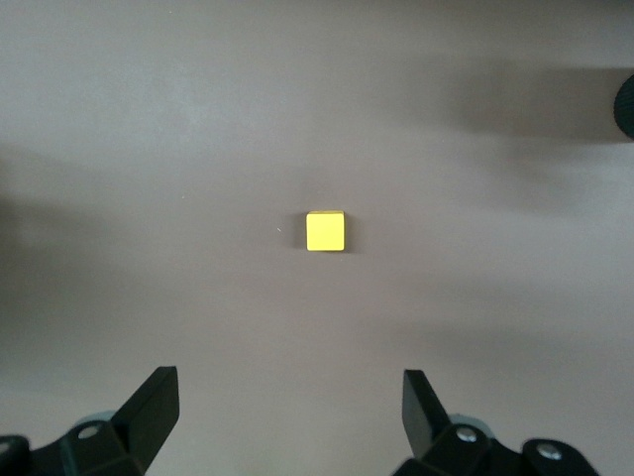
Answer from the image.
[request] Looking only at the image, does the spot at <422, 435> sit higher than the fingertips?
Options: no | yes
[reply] no
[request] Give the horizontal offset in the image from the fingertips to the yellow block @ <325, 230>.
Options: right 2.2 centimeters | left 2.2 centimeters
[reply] right 2.2 centimeters
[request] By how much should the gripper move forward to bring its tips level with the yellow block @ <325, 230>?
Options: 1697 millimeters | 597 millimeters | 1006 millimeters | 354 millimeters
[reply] 354 millimeters
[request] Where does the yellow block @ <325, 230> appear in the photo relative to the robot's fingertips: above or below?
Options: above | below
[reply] above
